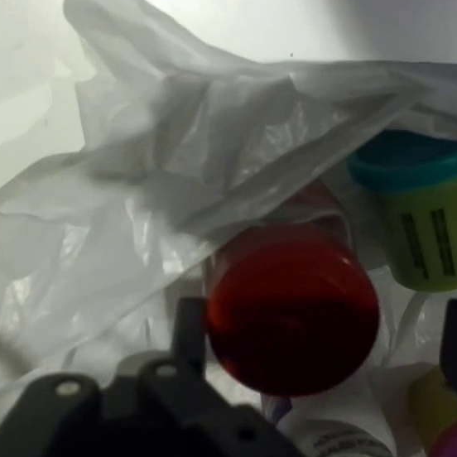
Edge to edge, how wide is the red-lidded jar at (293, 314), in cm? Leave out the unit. 4.2
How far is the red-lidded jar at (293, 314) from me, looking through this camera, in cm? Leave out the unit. 14.6
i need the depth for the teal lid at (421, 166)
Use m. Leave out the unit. 0.200
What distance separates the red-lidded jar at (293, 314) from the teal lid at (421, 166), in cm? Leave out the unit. 8.5
